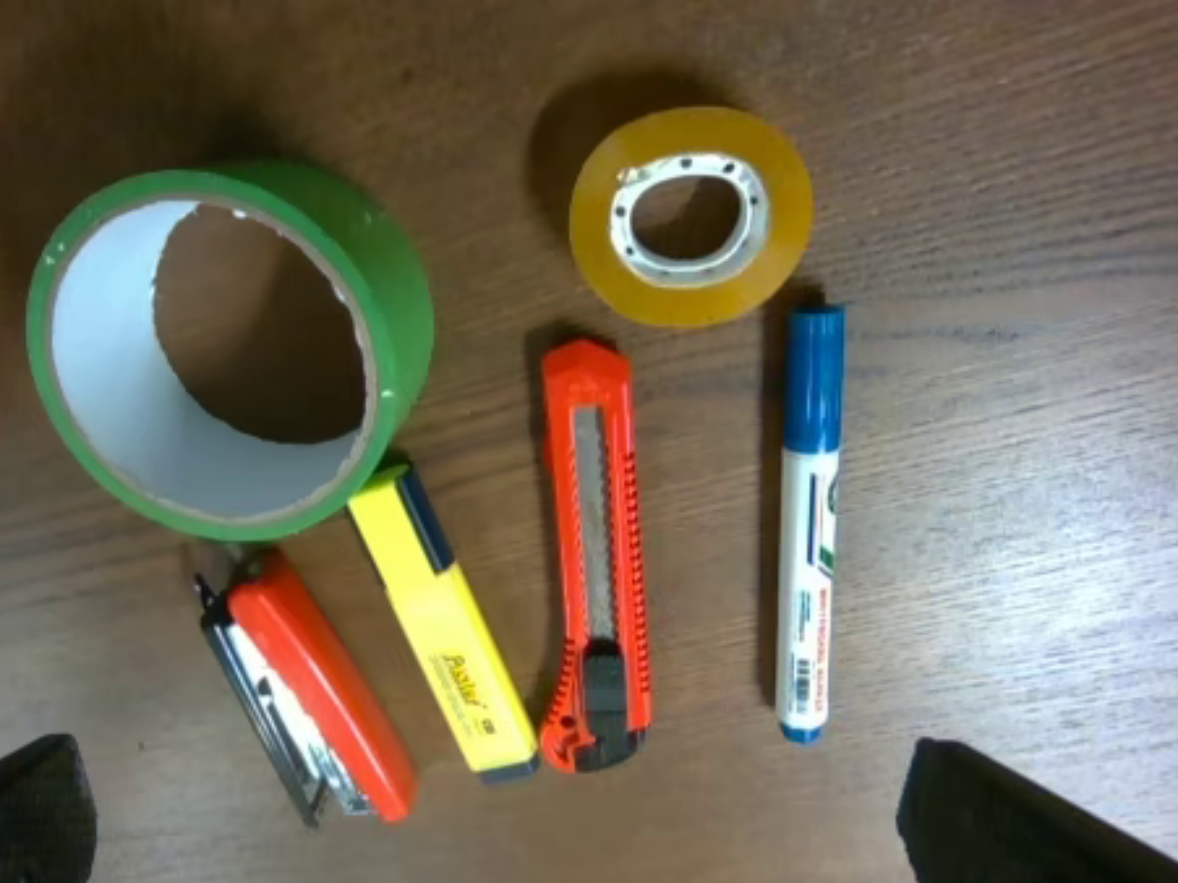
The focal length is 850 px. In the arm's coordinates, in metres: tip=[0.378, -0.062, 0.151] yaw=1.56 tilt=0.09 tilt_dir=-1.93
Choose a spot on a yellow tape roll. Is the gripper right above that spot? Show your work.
Yellow tape roll: pixel (688, 142)
Spot straight below the gripper: (555, 384)
Offset right in the image ≈ 0.029 m
Offset up in the image ≈ 0.062 m
Image right, in the arm's axes = (cos(yaw), sin(yaw)) = (cos(1.56), sin(1.56)) = (0.011, 1.000)
Image up, in the arm's axes = (-sin(yaw), cos(yaw)) = (-1.000, 0.011)
Move = offset right * image right + offset up * image up = 0.029 * (0.011, 1.000) + 0.062 * (-1.000, 0.011) = (-0.062, 0.030) m
Goal = tip + move = (0.378, -0.062) + (-0.062, 0.030) = (0.316, -0.032) m
Distance to move = sqrt((-0.062)^2 + 0.030^2) = 0.069 m
Lined up (within 0.02 m)? 0.069 >= 0.02, so no
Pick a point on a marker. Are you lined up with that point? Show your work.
Marker: pixel (816, 325)
Spot straight below the gripper: (555, 384)
Offset right in the image ≈ 0.066 m
Offset up in the image ≈ 0.019 m
Image right, in the arm's axes = (cos(yaw), sin(yaw)) = (cos(1.56), sin(1.56)) = (0.011, 1.000)
Image up, in the arm's axes = (-sin(yaw), cos(yaw)) = (-1.000, 0.011)
Move = offset right * image right + offset up * image up = 0.066 * (0.011, 1.000) + 0.019 * (-1.000, 0.011) = (-0.018, 0.066) m
Goal = tip + move = (0.378, -0.062) + (-0.018, 0.066) = (0.360, 0.004) m
Distance to move = sqrt((-0.018)^2 + 0.066^2) = 0.068 m
Lined up (within 0.02 m)? 0.068 >= 0.02, so no
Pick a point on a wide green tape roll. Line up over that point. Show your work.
Wide green tape roll: pixel (236, 487)
Spot straight below the gripper: (555, 384)
Offset right in the image ≈ -0.085 m
Offset up in the image ≈ -0.026 m
Image right, in the arm's axes = (cos(yaw), sin(yaw)) = (cos(1.56), sin(1.56)) = (0.011, 1.000)
Image up, in the arm's axes = (-sin(yaw), cos(yaw)) = (-1.000, 0.011)
Move = offset right * image right + offset up * image up = -0.085 * (0.011, 1.000) + (-0.026) * (-1.000, 0.011) = (0.025, -0.085) m
Goal = tip + move = (0.378, -0.062) + (0.025, -0.085) = (0.403, -0.147) m
Distance to move = sqrt(0.025^2 + (-0.085)^2) = 0.089 m
Lined up before the move (within 0.02 m)? 0.089 >= 0.02, so no
